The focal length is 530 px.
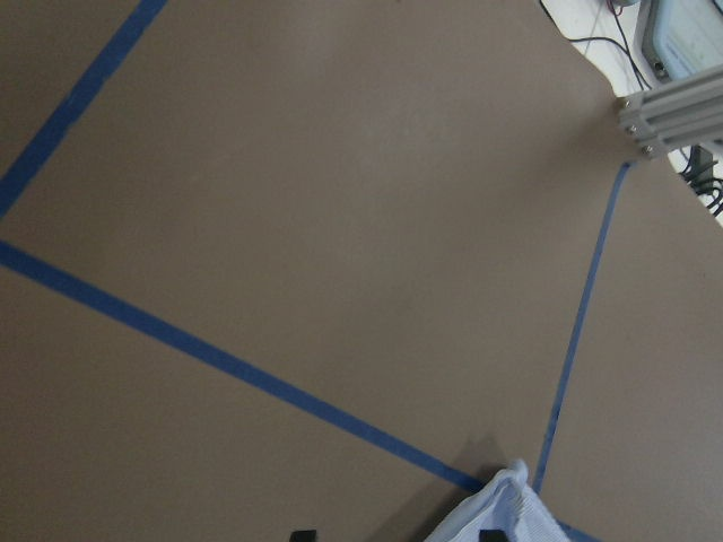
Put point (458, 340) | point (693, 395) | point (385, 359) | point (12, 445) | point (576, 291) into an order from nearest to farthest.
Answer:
1. point (12, 445)
2. point (385, 359)
3. point (458, 340)
4. point (576, 291)
5. point (693, 395)

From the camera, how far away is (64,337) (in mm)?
222

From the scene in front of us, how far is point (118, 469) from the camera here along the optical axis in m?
0.23

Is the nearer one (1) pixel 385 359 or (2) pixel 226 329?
(2) pixel 226 329

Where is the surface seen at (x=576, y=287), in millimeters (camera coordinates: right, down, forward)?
(162, 10, 397)

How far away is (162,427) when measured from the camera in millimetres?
239

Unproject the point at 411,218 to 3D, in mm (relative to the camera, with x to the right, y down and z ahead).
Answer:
(30, -34, 322)

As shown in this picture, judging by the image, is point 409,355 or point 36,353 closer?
point 36,353

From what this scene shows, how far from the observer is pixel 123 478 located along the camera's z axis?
0.755ft

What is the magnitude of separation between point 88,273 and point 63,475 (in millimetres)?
85

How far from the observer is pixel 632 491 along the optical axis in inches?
16.09

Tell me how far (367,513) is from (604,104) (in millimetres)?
366

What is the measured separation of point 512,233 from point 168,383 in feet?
0.80

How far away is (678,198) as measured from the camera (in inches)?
18.94

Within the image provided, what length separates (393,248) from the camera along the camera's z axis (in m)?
0.31

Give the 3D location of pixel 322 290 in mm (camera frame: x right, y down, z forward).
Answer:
(-22, 9, 287)

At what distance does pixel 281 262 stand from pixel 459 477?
0.17m

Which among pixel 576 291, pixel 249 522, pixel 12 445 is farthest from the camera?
pixel 576 291

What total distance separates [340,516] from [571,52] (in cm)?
37.9

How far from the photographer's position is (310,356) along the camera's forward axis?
28.0 centimetres

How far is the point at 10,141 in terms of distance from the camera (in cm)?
21.7

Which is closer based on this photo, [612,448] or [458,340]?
[458,340]

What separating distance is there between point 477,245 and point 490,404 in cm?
10.4
